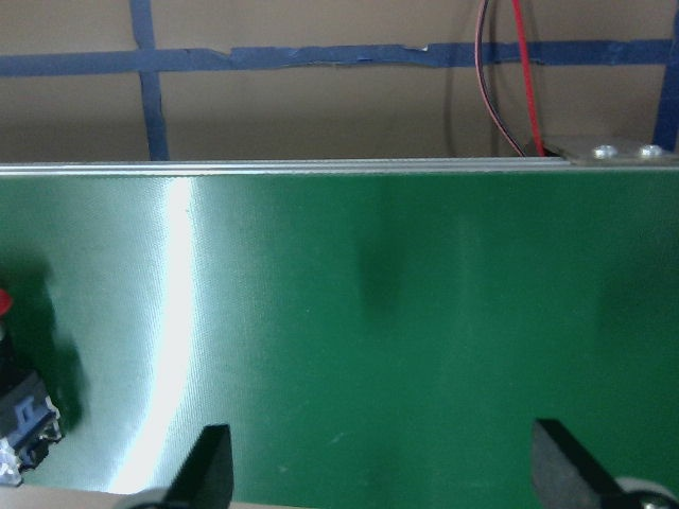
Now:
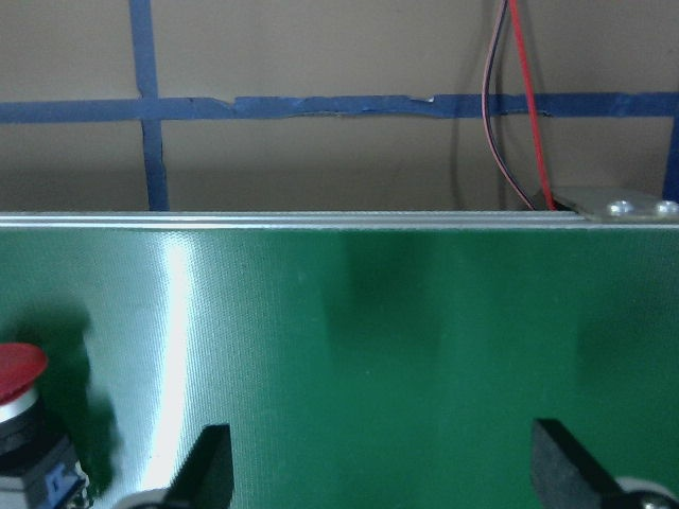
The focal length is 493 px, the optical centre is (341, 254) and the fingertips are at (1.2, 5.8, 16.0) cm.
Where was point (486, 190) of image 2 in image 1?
[479, 141]
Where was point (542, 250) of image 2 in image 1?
[533, 195]
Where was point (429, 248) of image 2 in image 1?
[422, 194]
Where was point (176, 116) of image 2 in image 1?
[174, 67]
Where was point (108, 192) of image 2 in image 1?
[109, 144]
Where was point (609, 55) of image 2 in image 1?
[602, 2]
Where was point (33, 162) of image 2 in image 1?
[33, 116]
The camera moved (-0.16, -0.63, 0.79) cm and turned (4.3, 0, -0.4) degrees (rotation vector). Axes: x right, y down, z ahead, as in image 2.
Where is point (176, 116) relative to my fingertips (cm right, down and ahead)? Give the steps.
In image 1: (174, 67)
Lens distortion: small
Corrected for the turn = (174, 67) rotated by (-4.3, 0, 0.4) degrees = (179, 107)
Parallax in y = 107 - 116 = -9 px, too small to triangulate
Depth by eye ≈ 23.0 cm
Right of the camera = (x - centre x) * depth / focal length = (176 - 341) * 23.0 / 493 = -7.7 cm
Down from the camera = (y - centre y) * depth / focal length = (116 - 254) * 23.0 / 493 = -6.4 cm
From the fingertips = (right, down, depth) - fingertips = (-7.7, -6.4, 23.0) - (1.2, 5.8, 16.0) = (-8.9, -12.2, 7.0) cm
Between the fingers? no
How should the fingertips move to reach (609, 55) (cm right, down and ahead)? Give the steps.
In image 1: (602, 2)
Lens distortion: small
Corrected for the turn = (602, 2) rotated by (-4.3, 0, 0.4) degrees = (595, 49)
Parallax in x = 595 - 609 = -14 px
Pixels from centre = 595 - 341 = 254 px
Depth = (focal length * move right - pixels from centre * move ahead) / parallax = (493 * (-0.16) - 254 * 0.79) / (-14) = (-78.88 - 200.66) / (-14) = -279.54 / (-14) = 20.0 cm
Right of the camera = (x - centre x) * depth / focal length = (609 - 341) * 20.0 / 493 = 10.9 cm
Down from the camera = (y - centre y) * depth / focal length = (55 - 254) * 20.0 / 493 = -8.1 cm
From the fingertips = (right, down, depth) - fingertips = (10.9, -8.1, 20.0) - (1.2, 5.8, 16.0) = (9.7, -13.9, 4.0) cm
Between the fingers? no
